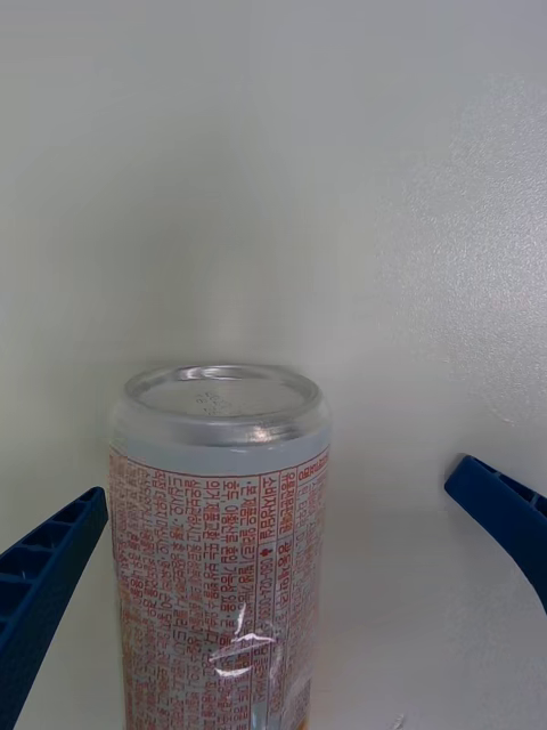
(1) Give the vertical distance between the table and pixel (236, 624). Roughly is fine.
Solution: About 51 millimeters
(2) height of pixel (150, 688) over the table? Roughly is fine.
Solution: About 52 millimeters
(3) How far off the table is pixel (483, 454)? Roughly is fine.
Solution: About 0 millimeters
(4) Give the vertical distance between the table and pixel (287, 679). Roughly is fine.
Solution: About 41 millimeters
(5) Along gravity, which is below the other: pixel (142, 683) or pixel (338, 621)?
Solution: Pixel (338, 621)
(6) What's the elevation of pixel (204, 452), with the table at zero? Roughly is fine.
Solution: About 53 millimeters
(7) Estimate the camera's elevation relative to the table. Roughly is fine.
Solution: About 127 millimeters
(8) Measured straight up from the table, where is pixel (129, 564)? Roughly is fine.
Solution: About 50 millimeters
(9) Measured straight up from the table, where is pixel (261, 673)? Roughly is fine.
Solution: About 47 millimeters
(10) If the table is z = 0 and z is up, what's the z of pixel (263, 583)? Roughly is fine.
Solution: About 48 millimeters
